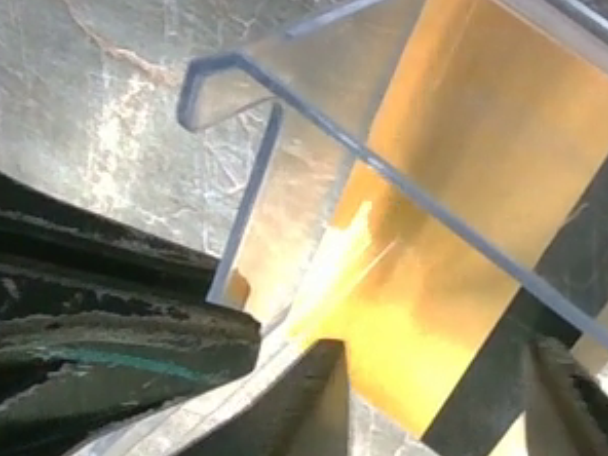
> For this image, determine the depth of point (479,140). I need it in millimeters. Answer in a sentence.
Looking through the camera, point (479,140) is about 137 millimeters away.
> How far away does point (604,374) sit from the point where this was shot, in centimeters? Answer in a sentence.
The range from the camera to point (604,374) is 15 centimeters.
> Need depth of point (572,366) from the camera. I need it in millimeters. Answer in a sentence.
Point (572,366) sits 123 millimeters from the camera.
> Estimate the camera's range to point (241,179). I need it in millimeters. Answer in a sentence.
Looking through the camera, point (241,179) is about 192 millimeters away.
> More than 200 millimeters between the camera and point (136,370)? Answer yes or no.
No
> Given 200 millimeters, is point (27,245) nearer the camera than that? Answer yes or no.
Yes
